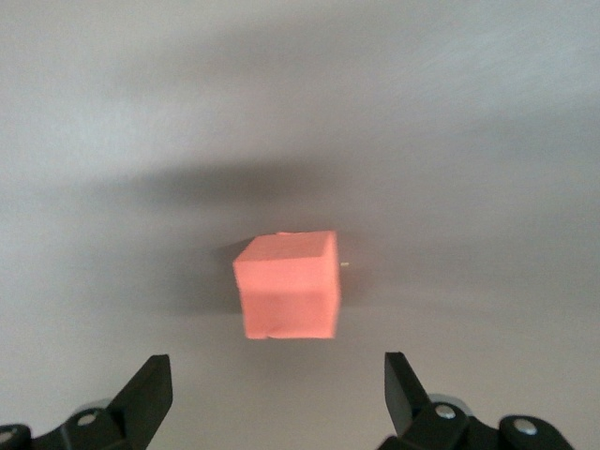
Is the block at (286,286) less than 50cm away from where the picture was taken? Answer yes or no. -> Yes
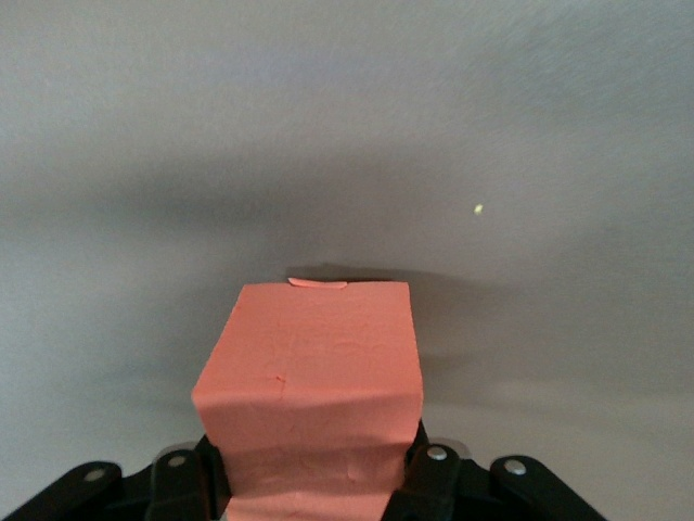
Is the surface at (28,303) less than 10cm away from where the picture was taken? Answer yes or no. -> No
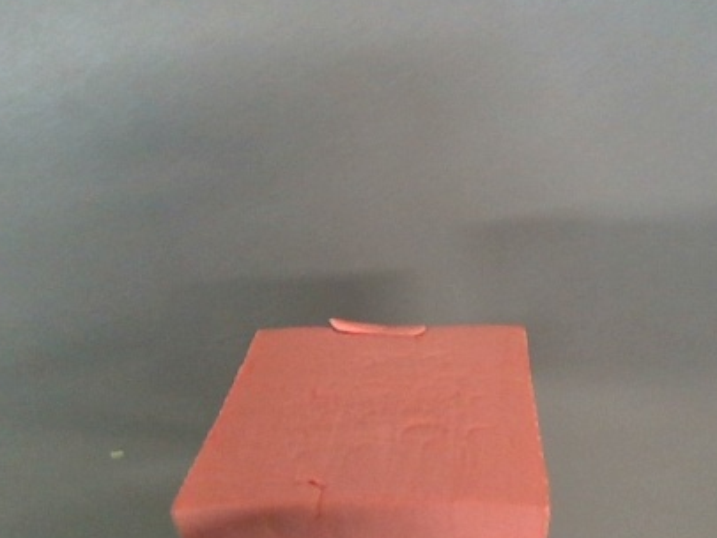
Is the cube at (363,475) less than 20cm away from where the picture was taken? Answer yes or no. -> Yes
